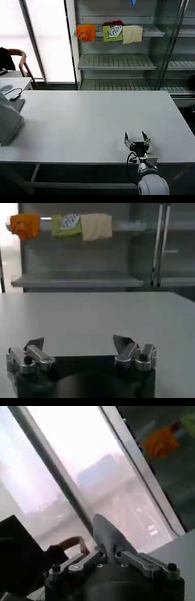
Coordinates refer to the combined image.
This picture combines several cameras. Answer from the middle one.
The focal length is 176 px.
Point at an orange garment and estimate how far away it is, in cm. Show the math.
Location: (26, 225)
Opposite edges: (10, 226), (39, 226)
Span in pixels = 39 − 10 = 29 px
Real span ≈ 18.4 cm
Distance from the camera = focal length × real span ÷ span in pixels = 176 × 18.4 ÷ 29 = 111.7 cm
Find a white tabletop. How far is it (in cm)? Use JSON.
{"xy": [73, 317], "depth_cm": 42.7}
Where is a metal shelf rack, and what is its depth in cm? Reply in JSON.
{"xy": [79, 281], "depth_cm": 118.9}
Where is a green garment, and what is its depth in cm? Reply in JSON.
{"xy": [66, 224], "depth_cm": 108.9}
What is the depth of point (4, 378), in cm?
22.9
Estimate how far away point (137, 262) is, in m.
1.447
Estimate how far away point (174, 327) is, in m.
0.374
